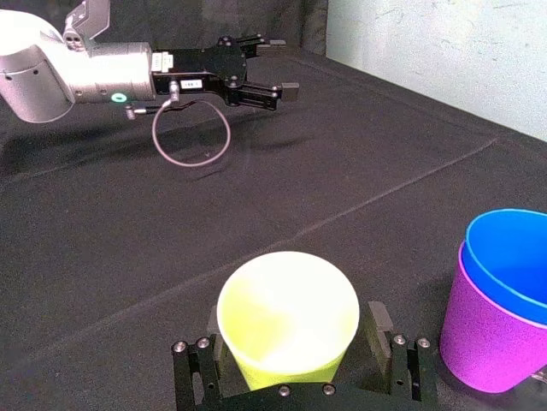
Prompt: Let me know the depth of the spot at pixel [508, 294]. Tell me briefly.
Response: Close to 5 inches.

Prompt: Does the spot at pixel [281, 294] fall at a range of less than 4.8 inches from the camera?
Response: no

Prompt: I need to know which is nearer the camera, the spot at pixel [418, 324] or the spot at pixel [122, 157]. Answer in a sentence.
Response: The spot at pixel [418, 324] is closer to the camera.

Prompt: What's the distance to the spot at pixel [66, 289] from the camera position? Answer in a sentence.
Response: It's about 11 inches away.

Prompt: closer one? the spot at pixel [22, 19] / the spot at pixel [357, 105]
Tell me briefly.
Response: the spot at pixel [22, 19]

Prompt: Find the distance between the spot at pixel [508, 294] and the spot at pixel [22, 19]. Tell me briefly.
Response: Close to 17 inches.

